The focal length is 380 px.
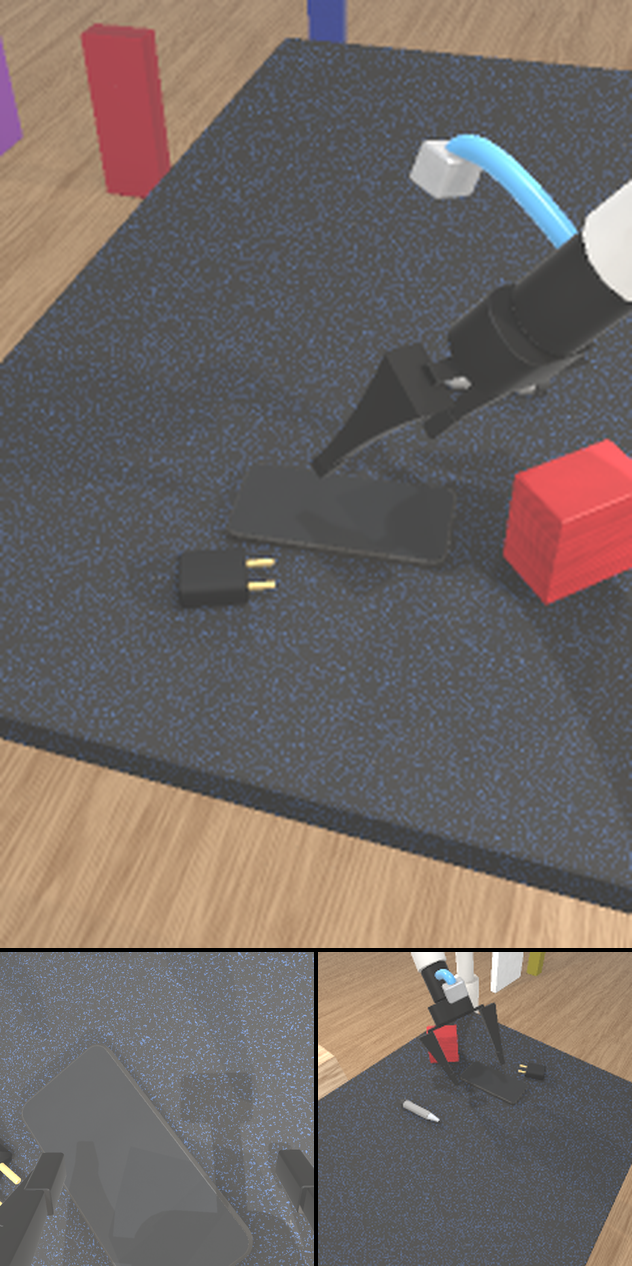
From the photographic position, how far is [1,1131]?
0.815ft

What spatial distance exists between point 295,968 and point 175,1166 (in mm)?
128

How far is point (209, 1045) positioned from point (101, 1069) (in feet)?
0.21

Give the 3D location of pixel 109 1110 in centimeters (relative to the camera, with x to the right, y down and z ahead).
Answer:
(-2.8, 0.1, 22.3)

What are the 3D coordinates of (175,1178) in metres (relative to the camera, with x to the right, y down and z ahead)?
(0.010, 0.037, 0.207)

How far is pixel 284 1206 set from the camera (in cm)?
19.9

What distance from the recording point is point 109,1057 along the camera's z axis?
228 mm

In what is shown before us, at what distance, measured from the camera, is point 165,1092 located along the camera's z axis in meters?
0.22

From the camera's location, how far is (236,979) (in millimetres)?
224

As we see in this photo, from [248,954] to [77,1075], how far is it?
0.12 metres

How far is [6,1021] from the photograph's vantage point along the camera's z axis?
26.1 centimetres

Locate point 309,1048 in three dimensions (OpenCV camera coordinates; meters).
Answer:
(0.081, -0.032, 0.208)

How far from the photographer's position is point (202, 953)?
0.23 m

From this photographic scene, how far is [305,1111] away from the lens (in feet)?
0.67

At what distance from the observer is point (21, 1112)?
238mm
